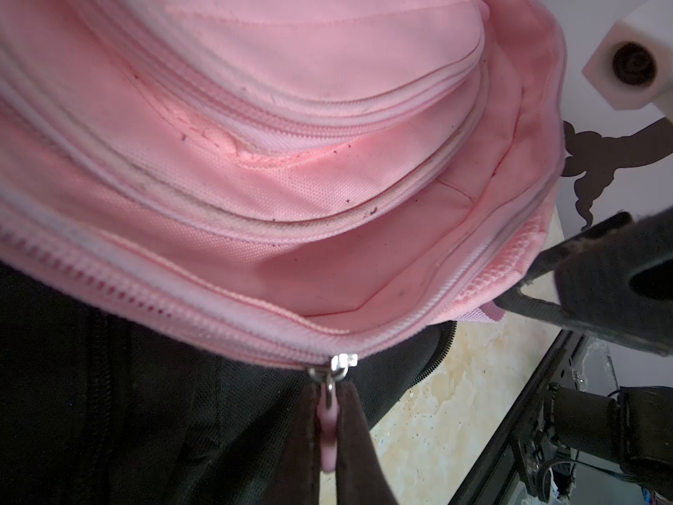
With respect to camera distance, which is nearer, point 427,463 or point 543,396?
point 427,463

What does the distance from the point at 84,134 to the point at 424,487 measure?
306 mm

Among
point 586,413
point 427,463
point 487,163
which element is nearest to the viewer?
point 487,163

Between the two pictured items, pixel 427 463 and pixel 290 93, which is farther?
pixel 427 463

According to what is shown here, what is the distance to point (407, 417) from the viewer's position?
0.240 m

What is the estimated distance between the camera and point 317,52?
9.7 cm

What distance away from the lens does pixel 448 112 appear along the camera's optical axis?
0.149 m

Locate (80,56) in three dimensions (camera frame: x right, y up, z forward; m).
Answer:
(-0.062, 0.044, 0.064)

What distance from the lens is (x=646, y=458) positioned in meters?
0.293

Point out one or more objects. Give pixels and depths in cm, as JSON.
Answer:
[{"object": "slider", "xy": [340, 363], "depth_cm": 9.7}]

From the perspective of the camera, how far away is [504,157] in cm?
15.8

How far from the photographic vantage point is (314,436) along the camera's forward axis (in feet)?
0.236

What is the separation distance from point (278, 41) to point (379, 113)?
4.7 centimetres

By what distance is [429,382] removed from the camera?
26.2cm

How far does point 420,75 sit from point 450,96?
3.0 cm

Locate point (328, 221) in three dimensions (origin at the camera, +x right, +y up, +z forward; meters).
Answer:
(-0.003, 0.012, 0.116)

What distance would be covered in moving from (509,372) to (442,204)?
300 mm

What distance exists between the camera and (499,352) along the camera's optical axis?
1.123 ft
